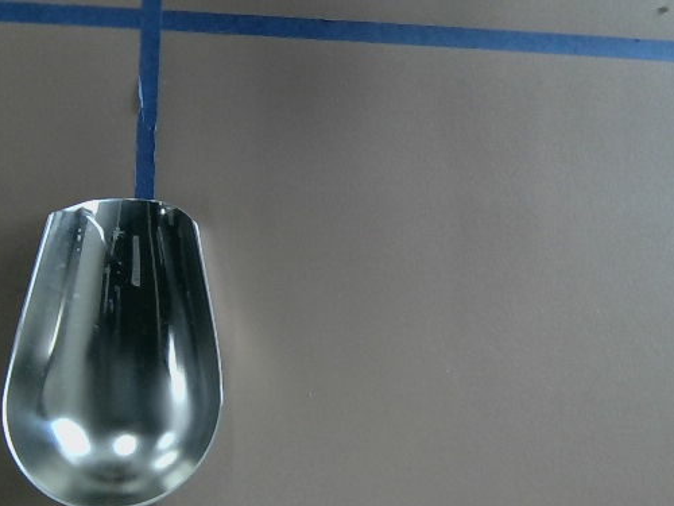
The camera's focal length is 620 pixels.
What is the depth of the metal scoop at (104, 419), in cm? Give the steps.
Physical size ≈ 9.7 cm
Edge pixels: (1, 397), (209, 442)
Size in the image = √((209 − 1)² + (442 − 397)²) = 213 px
Depth = focal length × physical size ÷ size in the image = 620 × 9.7 ÷ 213 = 28.2 cm
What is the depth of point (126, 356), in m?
0.297
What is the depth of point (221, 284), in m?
0.326
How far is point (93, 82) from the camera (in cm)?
31.5
